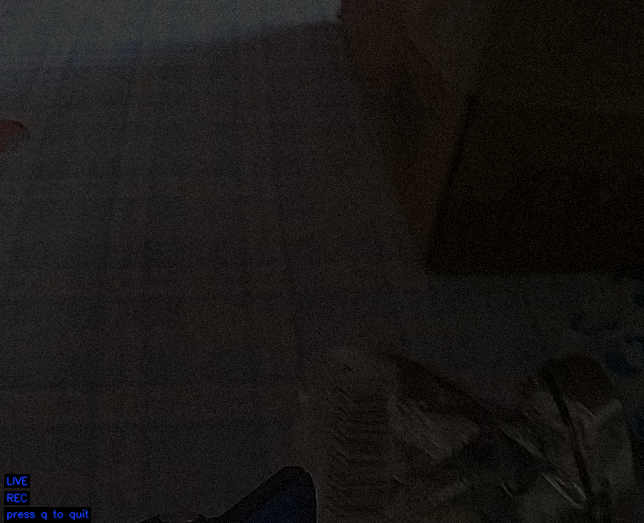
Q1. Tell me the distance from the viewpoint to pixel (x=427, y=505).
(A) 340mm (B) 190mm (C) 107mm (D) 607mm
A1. (B) 190mm

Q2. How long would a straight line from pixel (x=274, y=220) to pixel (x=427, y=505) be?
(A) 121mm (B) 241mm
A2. (A) 121mm

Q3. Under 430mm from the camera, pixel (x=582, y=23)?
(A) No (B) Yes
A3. (B) Yes

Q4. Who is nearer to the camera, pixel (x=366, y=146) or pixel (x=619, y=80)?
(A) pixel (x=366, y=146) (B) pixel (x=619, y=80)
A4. (B) pixel (x=619, y=80)

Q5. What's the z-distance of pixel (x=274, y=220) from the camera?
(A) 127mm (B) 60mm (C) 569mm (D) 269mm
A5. (D) 269mm

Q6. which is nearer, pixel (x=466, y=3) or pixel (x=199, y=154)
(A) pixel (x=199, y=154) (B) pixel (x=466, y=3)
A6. (B) pixel (x=466, y=3)

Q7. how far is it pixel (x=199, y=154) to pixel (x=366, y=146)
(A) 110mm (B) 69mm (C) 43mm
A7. (B) 69mm

